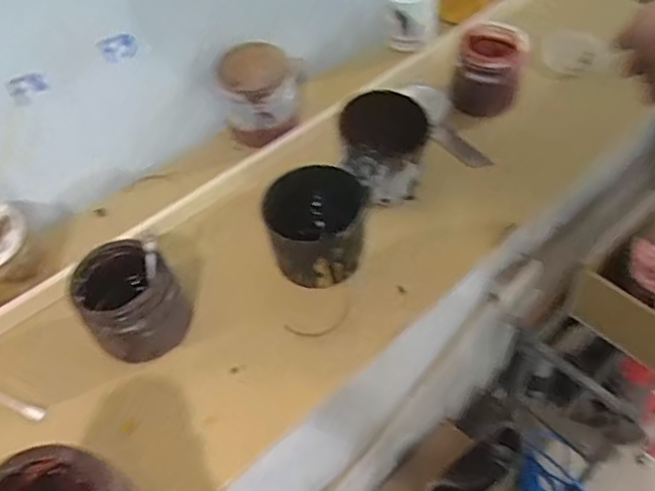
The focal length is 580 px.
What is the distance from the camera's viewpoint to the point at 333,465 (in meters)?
1.155

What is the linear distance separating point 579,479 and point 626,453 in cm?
22.8

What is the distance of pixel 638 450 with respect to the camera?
1439mm

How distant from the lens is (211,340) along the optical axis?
1.204ft

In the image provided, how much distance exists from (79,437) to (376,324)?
0.589ft

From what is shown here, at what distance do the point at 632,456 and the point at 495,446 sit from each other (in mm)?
457

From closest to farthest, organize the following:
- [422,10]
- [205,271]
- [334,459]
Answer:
1. [205,271]
2. [422,10]
3. [334,459]

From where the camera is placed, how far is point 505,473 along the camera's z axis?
1.269m

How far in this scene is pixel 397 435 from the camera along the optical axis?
130.8 centimetres

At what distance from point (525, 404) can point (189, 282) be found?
51.73 inches

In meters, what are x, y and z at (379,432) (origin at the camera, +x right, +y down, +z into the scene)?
(0.117, 0.416, 1.292)

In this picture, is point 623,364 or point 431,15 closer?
point 431,15

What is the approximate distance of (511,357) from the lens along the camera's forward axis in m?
1.429

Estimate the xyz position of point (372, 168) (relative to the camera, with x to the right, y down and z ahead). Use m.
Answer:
(0.030, -0.051, 0.387)

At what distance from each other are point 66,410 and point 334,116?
261mm

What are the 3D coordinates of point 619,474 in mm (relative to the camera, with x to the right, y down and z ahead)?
(746, 586, 1442)

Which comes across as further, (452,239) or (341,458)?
(341,458)

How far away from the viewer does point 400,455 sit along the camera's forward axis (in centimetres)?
132.3

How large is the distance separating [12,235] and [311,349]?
193mm

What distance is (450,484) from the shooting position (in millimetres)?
1177

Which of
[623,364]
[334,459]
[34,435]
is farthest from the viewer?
[623,364]

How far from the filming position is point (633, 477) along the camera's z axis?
143.8cm

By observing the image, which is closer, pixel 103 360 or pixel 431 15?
pixel 103 360
